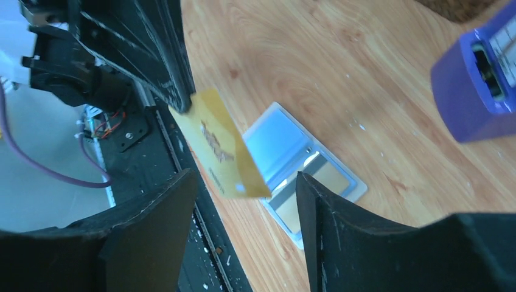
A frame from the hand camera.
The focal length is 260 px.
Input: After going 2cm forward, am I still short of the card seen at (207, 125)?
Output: Yes
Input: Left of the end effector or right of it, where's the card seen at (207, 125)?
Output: Left
